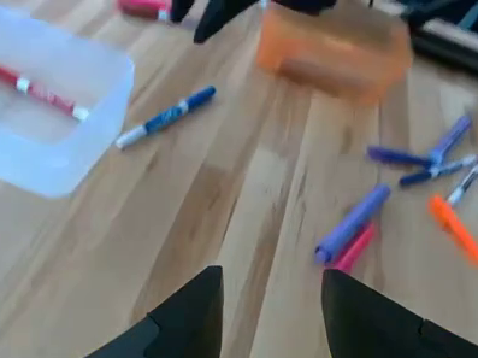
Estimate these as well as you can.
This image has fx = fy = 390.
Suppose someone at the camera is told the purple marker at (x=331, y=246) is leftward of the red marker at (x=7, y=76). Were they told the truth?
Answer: No.
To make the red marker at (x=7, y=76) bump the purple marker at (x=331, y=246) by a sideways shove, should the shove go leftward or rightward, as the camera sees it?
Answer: Rightward.
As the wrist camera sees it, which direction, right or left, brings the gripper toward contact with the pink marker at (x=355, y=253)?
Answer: Right.
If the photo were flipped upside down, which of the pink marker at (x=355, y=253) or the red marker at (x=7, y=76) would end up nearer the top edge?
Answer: The pink marker.
